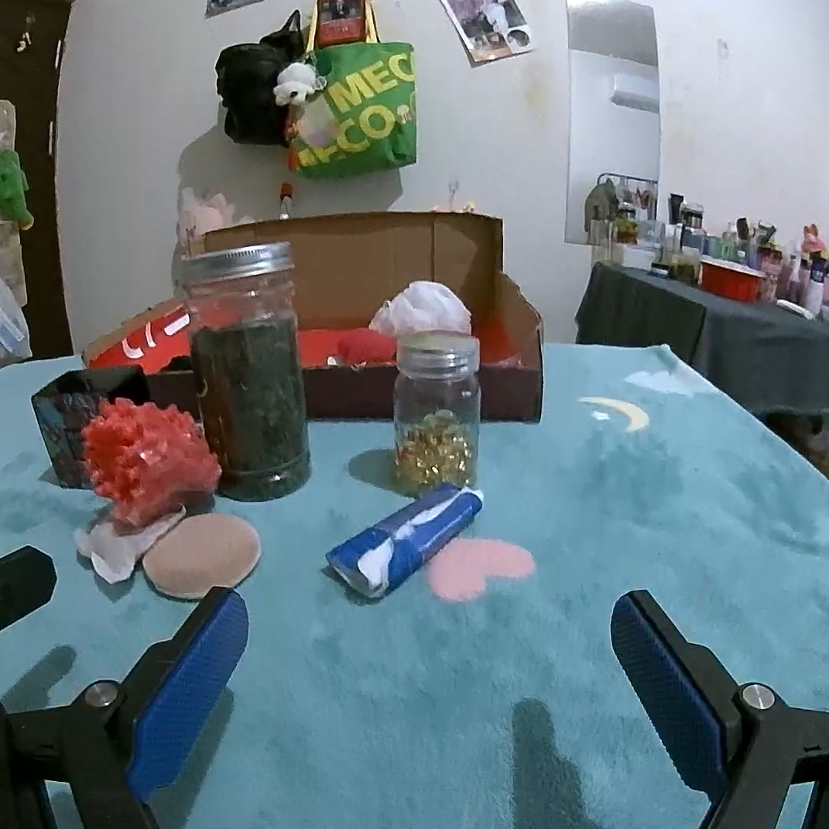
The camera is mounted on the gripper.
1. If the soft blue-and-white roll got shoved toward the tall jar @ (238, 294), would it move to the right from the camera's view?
No.
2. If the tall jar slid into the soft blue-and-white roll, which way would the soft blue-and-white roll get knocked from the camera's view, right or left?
Right.
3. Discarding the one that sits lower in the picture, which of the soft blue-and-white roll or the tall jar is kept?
The tall jar.
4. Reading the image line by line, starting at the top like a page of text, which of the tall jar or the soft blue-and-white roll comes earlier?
The tall jar.
